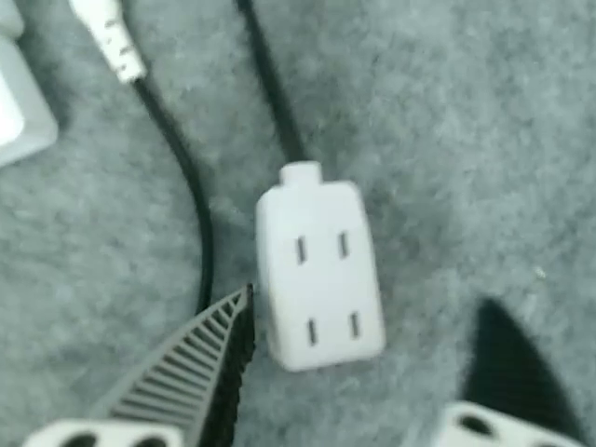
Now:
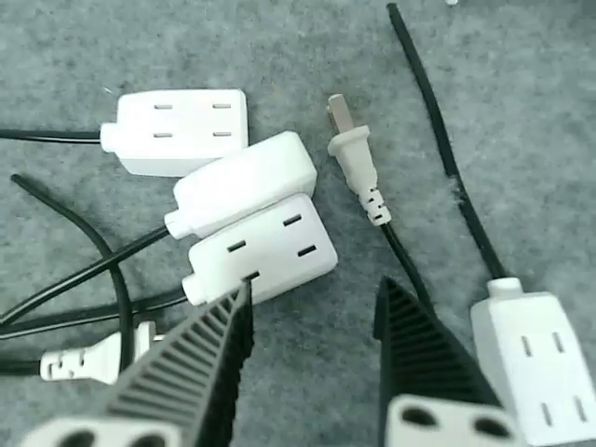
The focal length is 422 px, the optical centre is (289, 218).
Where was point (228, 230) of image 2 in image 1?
out of view
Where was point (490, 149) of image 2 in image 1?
out of view
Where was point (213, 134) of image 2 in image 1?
out of view
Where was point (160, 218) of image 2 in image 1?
out of view
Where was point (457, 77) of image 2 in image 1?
out of view
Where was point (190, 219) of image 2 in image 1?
out of view
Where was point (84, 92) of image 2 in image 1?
out of view
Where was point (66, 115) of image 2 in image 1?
out of view
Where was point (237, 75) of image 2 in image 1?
out of view
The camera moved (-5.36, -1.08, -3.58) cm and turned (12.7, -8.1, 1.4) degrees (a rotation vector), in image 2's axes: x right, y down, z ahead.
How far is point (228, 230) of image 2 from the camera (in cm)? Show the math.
In image 1: out of view, so can't triangulate
Estimated depth ≈ 13.0 cm
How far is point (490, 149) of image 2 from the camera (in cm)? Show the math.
In image 1: out of view, so can't triangulate
Estimated depth ≈ 15.3 cm
